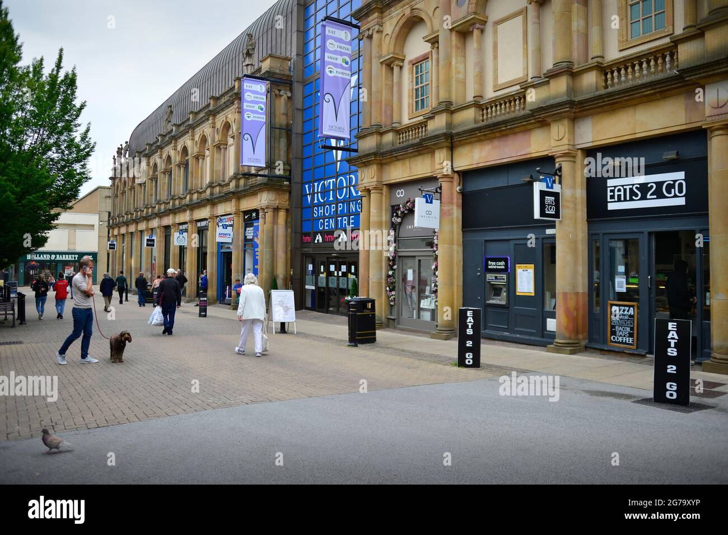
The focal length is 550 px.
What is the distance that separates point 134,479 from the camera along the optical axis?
475cm

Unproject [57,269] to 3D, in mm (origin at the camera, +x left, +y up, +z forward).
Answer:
(42415, -232, 76750)

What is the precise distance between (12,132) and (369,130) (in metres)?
15.4

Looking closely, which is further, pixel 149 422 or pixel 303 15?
pixel 303 15

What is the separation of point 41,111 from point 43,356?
1974 cm

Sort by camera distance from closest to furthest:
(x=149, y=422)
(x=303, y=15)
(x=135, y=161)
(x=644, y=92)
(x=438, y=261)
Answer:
(x=149, y=422) < (x=644, y=92) < (x=438, y=261) < (x=303, y=15) < (x=135, y=161)

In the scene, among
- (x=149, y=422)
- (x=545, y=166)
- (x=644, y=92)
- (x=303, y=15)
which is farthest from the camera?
(x=303, y=15)

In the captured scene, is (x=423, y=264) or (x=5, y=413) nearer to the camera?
(x=5, y=413)

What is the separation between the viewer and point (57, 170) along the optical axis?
28359 millimetres

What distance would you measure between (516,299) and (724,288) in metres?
5.37

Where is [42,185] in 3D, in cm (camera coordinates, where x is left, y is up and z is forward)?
(1161, 297, 2002)

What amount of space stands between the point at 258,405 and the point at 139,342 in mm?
8422

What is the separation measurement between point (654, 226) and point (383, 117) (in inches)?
409

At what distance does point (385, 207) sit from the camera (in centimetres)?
1947

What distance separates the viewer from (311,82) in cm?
2788

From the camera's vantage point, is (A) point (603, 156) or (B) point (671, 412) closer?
(B) point (671, 412)

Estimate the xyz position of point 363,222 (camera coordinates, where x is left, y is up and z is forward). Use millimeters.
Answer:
(10, 1643, 20094)

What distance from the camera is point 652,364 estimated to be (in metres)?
11.4

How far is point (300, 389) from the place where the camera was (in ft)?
29.4

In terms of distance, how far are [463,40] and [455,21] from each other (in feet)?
1.99

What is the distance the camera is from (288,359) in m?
12.3

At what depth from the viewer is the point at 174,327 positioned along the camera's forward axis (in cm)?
1897

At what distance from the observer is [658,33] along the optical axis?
1190cm
